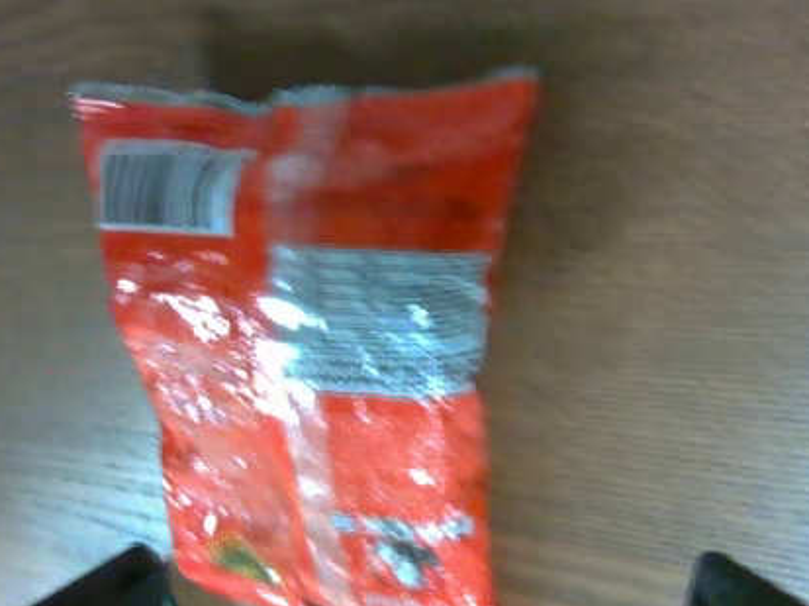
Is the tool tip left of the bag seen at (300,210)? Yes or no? no
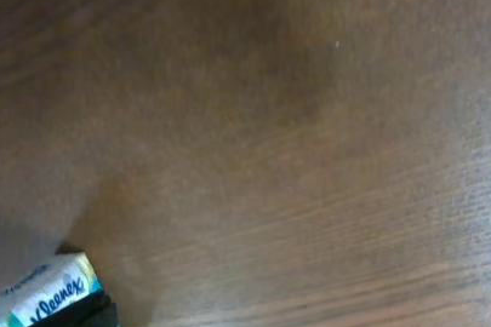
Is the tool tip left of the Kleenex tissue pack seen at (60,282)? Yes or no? no
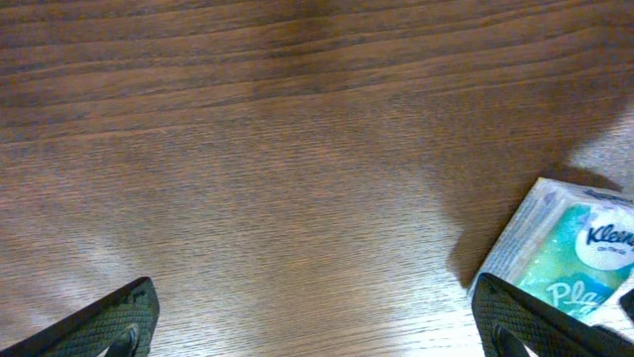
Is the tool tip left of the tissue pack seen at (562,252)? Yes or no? yes
